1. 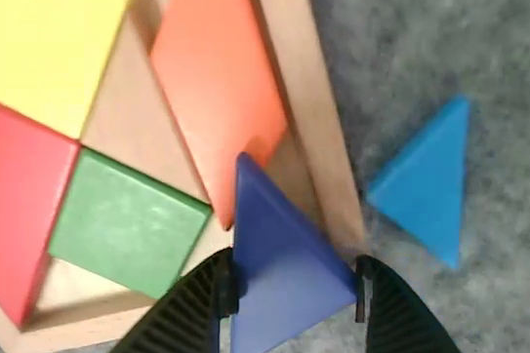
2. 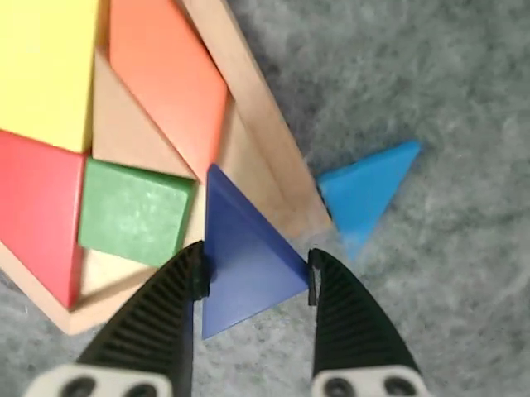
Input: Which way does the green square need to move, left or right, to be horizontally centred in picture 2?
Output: Right.
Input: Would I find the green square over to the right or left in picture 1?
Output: Left.
